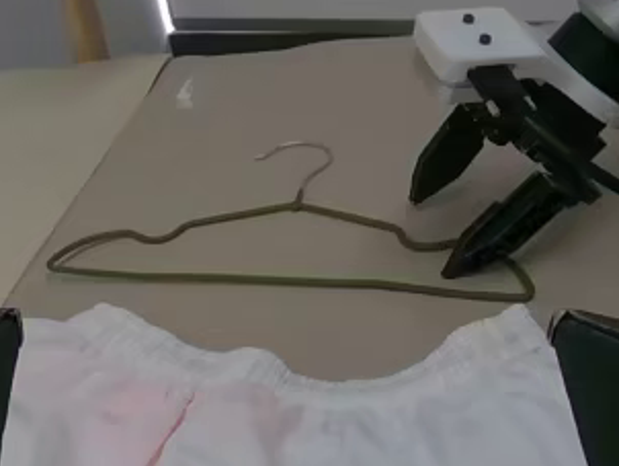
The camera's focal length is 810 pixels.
The photo places the waistband at [273, 384] at a depth of 367 mm.
In this image, the depth of point [70, 193] is roughly 592 mm.
The camera depth at point [83, 48] is 836 mm.
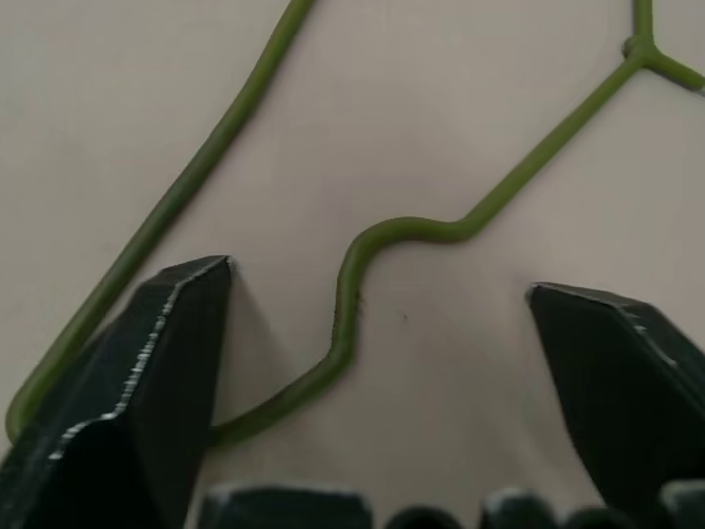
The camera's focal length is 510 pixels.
The photo places point [336, 229] at a depth of 112 mm.
In this image, the depth of point [557, 191] is roughly 128 mm.
The camera depth at point [632, 334] is 69 mm.
